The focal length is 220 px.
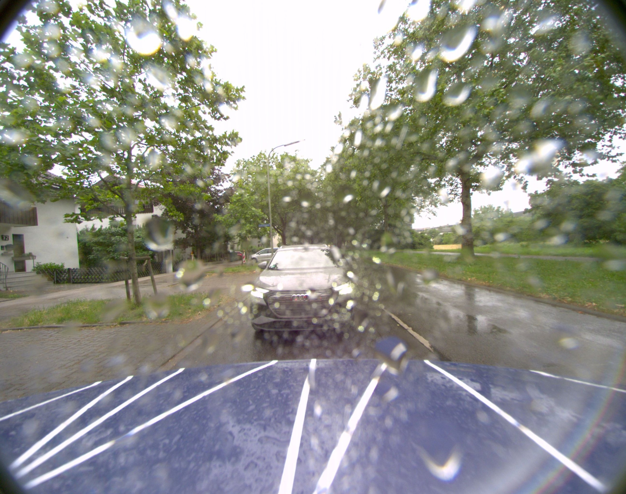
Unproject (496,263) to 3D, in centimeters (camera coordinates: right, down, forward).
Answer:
(950, 72, 1144)

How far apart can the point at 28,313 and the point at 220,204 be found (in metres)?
16.0

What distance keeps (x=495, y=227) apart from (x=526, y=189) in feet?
145

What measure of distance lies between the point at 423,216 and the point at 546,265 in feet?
65.9

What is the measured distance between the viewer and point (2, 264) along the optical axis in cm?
1140

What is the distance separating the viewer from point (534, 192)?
2491 cm

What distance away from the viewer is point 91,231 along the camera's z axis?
73.0 ft

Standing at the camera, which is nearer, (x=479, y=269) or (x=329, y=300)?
(x=329, y=300)

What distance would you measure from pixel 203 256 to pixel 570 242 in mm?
37285

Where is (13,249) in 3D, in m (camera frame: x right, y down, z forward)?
(-16.18, -0.03, 11.84)

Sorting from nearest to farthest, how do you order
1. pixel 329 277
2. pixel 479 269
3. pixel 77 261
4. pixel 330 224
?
1. pixel 329 277
2. pixel 479 269
3. pixel 77 261
4. pixel 330 224

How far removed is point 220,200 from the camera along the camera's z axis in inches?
855

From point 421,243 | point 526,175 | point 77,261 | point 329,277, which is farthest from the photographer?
point 421,243

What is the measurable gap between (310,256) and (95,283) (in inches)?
543

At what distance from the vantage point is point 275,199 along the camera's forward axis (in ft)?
92.2

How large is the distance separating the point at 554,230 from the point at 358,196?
80.8ft

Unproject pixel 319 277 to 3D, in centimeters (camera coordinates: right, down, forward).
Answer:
(8, 50, 384)

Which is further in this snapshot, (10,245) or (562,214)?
(562,214)

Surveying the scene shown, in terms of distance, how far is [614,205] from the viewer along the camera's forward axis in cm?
1871

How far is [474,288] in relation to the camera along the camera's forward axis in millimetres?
7531

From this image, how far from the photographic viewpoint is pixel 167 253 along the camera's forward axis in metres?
24.7

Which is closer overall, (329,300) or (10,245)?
(329,300)

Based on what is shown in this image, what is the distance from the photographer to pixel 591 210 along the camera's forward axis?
1933 centimetres
